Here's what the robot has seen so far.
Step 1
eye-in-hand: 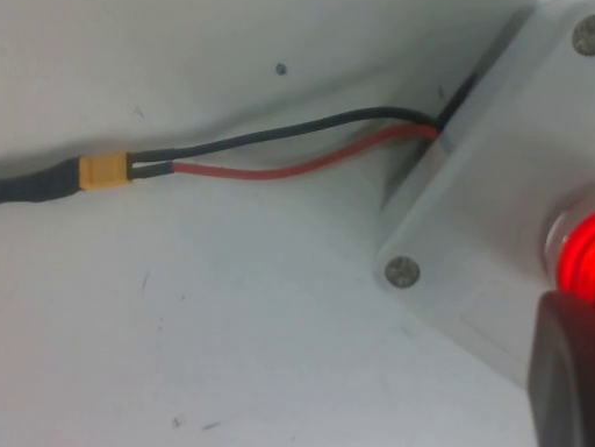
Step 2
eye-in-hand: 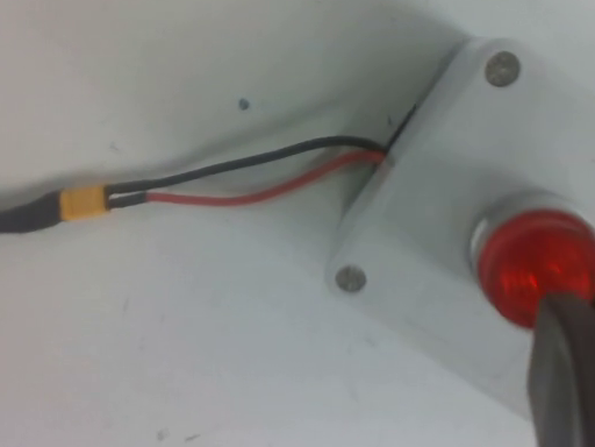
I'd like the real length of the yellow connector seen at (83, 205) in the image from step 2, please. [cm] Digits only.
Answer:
1.6
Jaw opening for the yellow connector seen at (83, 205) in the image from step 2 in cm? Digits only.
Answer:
1.1
